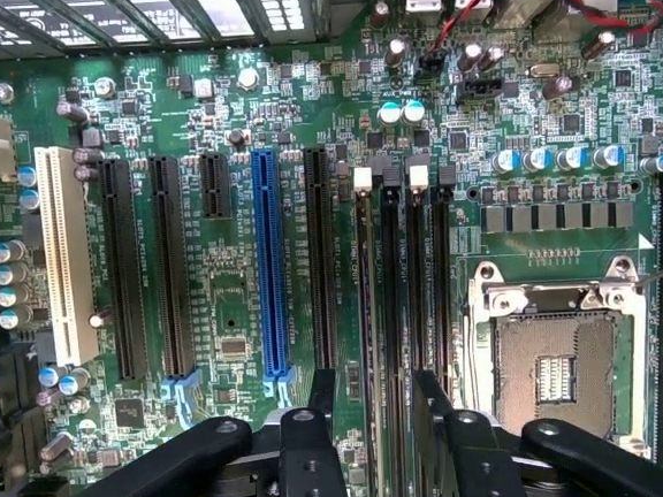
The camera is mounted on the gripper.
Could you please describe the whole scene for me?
A computer motherboard fills most of the view, with several long expansion and memory slots, a square processor socket on the right, and many small electronic components. The black fingers of a gripper reach in from the bottom edge.
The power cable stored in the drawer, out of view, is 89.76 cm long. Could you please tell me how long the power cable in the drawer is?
The power cable in the drawer is 89.76 cm long.
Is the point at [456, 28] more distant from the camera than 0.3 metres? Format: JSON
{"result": false}
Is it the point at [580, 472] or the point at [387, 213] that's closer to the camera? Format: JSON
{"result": "point at [580, 472]"}
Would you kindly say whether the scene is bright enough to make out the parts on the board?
Yes, the scene is well lit and the parts on the board can be made out.
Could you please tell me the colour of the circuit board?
Green
